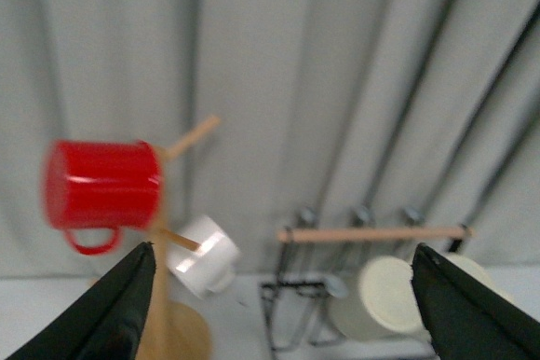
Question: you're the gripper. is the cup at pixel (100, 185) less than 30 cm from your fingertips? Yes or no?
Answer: yes

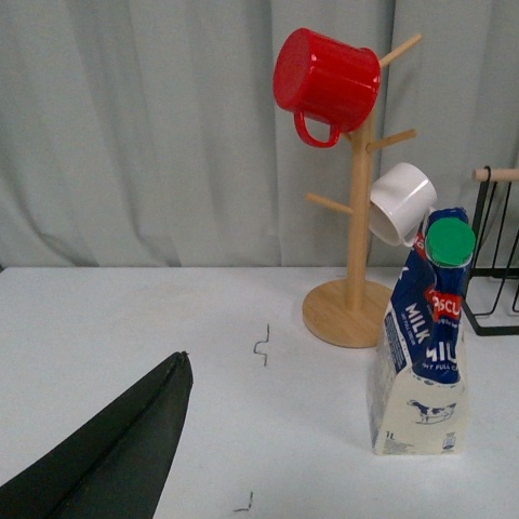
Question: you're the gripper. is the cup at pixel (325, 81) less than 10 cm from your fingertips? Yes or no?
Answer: no

